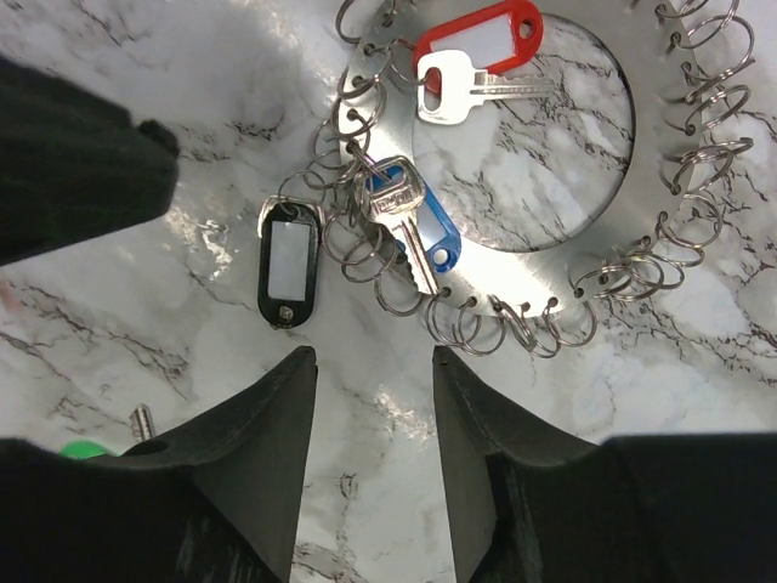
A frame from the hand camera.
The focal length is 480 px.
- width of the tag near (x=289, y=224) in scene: 22 mm.
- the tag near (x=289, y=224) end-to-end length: 49 mm.
